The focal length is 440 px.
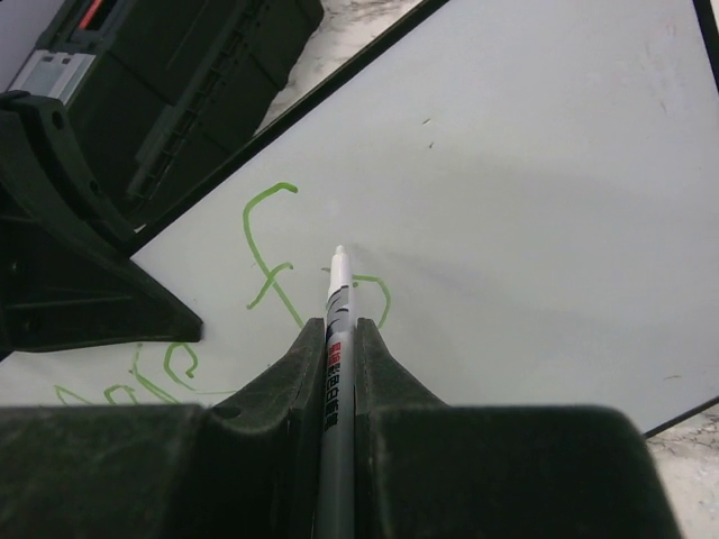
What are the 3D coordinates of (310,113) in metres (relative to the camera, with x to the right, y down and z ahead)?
(-0.022, -0.067, 0.187)

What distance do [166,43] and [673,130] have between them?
468 mm

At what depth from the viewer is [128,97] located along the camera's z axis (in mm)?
448

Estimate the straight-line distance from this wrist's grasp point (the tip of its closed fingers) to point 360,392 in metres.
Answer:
0.063

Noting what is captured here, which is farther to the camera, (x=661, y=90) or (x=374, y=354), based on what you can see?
(x=661, y=90)

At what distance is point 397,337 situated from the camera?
0.243m

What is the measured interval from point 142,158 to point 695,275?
496mm

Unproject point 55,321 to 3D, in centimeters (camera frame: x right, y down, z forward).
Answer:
(-13.9, 2.3, 19.7)

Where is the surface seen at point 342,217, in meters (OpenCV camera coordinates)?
(-0.010, -0.026, 0.208)

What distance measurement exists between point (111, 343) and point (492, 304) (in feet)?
0.639

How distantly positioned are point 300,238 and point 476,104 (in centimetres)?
9.9

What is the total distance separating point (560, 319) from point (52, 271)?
25.2 centimetres

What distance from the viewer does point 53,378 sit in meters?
0.233

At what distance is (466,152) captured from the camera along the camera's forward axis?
0.654 feet

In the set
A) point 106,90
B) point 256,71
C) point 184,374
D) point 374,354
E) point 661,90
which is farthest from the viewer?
point 256,71

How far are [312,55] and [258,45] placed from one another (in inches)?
3.71

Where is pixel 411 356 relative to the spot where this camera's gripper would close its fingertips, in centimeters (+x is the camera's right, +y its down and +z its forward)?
(3.4, 2.8, 10.2)

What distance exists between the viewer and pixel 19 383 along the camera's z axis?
0.233 meters

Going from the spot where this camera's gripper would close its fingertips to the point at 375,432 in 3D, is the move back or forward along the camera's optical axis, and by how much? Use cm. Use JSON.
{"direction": "back", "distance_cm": 11.5}

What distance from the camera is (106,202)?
0.691 ft

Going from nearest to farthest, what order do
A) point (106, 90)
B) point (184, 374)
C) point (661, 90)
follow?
1. point (661, 90)
2. point (184, 374)
3. point (106, 90)

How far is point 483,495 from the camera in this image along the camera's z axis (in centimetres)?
3.1

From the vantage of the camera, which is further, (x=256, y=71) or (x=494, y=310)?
(x=256, y=71)

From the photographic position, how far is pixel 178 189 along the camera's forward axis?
505mm

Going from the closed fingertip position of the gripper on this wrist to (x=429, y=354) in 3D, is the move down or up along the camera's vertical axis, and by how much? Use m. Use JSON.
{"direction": "down", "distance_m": 0.027}

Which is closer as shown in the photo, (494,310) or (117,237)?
(117,237)

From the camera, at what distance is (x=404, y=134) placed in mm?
193
